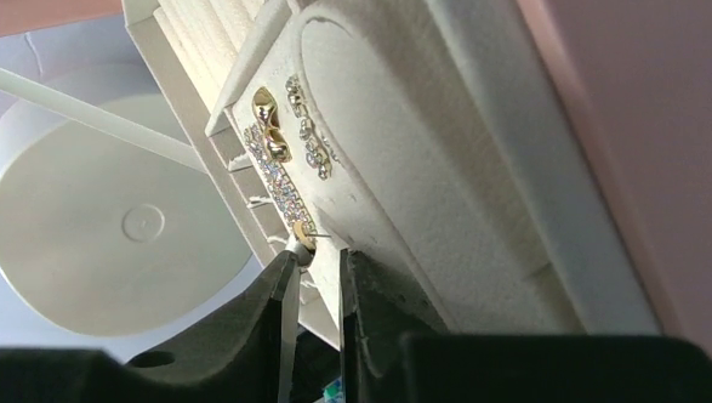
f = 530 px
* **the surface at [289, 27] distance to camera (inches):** 4.5
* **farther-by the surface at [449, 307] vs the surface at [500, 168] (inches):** 0.9
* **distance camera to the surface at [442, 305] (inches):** 3.5
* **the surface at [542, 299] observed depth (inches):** 2.5
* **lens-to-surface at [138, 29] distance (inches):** 9.7
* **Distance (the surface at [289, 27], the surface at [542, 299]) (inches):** 3.2
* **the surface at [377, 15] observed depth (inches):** 2.7
